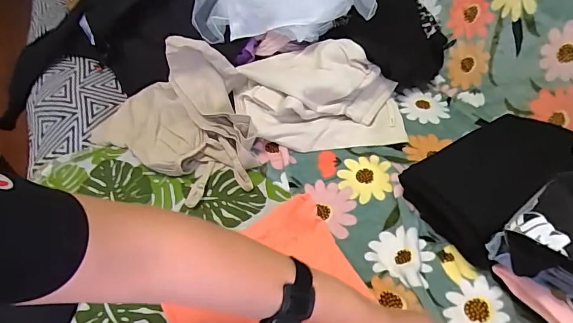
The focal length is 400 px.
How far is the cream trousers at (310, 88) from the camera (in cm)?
77.9
